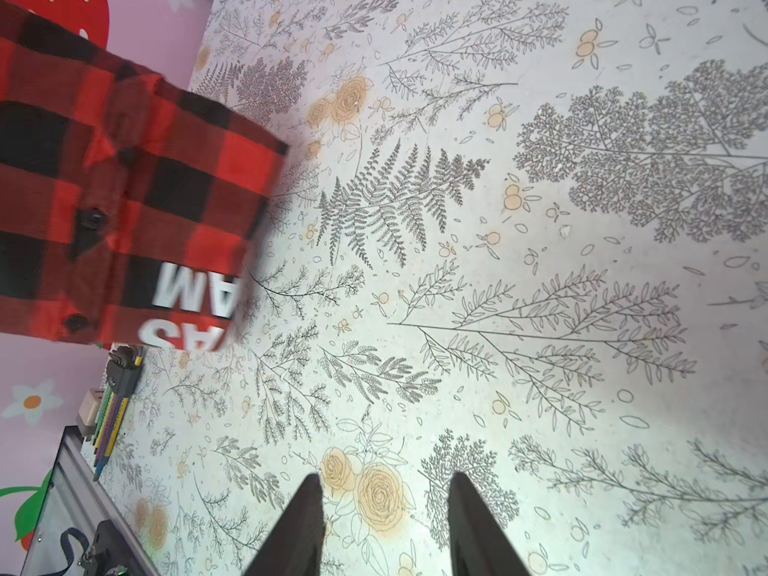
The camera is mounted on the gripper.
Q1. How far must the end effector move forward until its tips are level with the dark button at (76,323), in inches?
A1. Still 7.0 in.

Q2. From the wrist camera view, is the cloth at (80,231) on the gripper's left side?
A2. Yes.

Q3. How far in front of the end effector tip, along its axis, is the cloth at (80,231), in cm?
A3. Approx. 19.7 cm.

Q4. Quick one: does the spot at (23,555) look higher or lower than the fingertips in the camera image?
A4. In the camera image, the spot at (23,555) appears lower than the fingertips.

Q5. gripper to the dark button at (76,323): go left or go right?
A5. Left, no doubt.

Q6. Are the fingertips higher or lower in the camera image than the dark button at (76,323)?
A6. In the camera image, the fingertips appear lower than the dark button at (76,323).

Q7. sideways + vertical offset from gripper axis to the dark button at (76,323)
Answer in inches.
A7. Move 9.5 in left and 2.2 in down.

